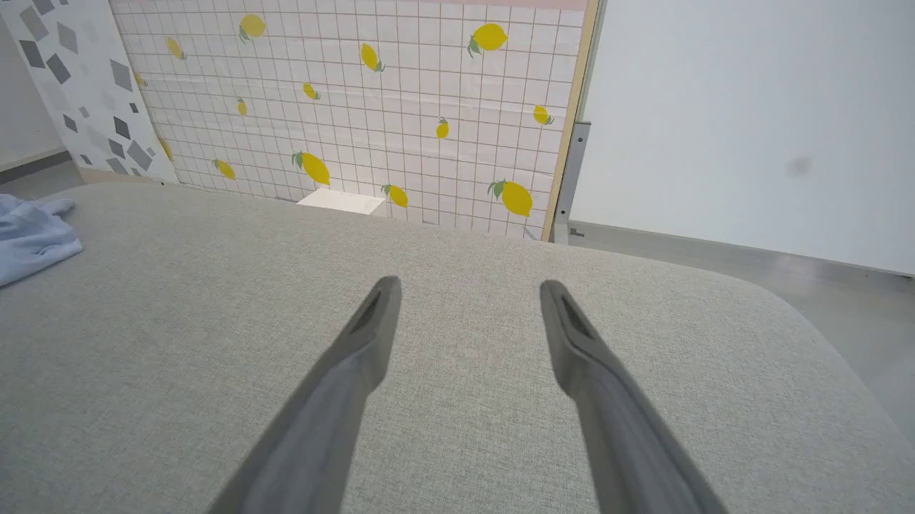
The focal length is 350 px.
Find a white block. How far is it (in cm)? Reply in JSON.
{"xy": [344, 198], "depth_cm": 103.4}
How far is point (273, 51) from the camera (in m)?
0.880
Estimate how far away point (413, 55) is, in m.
0.811
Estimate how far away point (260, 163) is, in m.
1.082
